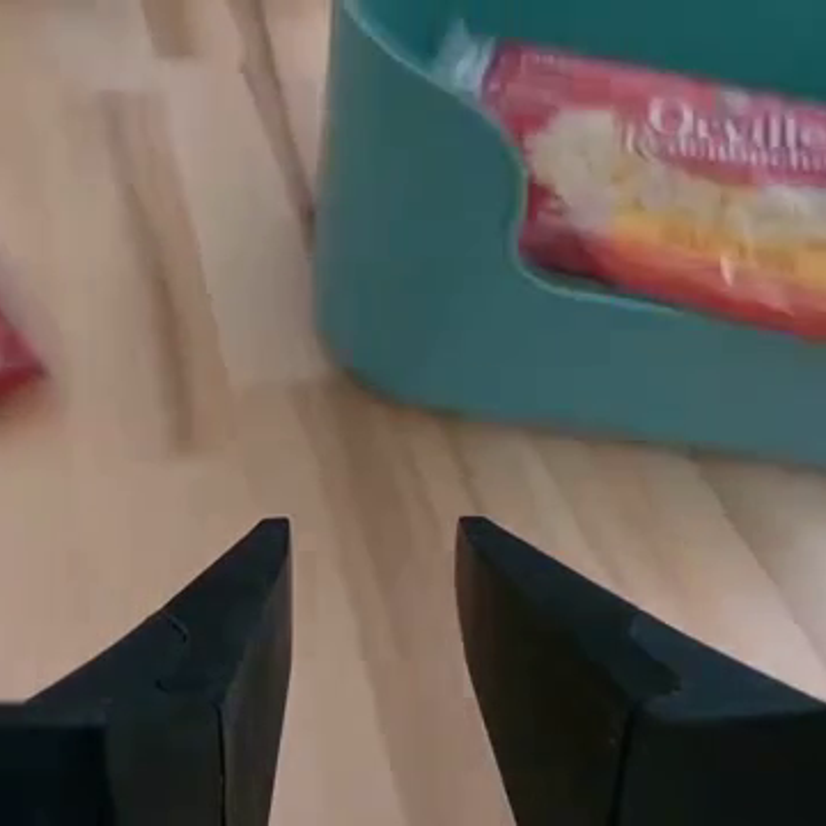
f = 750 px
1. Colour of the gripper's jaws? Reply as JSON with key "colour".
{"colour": "black"}
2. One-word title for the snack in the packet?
Popcorn
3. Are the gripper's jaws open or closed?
open
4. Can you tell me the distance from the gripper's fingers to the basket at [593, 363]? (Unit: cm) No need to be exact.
14
